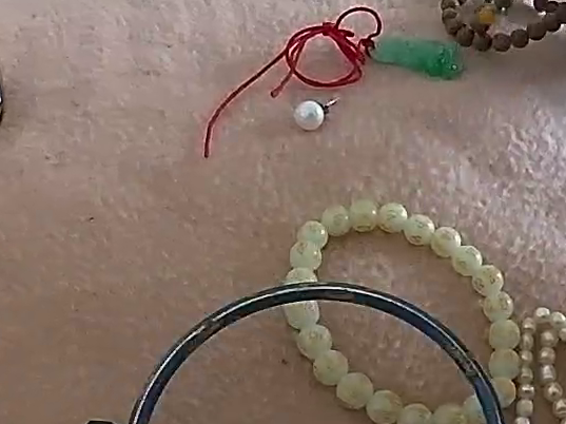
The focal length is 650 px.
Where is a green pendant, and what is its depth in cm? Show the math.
Pixel: (431, 57)
Endpoints: (373, 51), (462, 63)
Size in pixels = sqrt((462 - 373)**2 + (63 - 51)**2) = 90 px
Real size ~ 3.0 cm
Distance = focal length * real size / size in pixels = 650 * 3.0 / 90 = 21.7 cm
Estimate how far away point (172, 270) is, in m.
0.158
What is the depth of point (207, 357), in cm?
14.6
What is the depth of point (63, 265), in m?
0.158
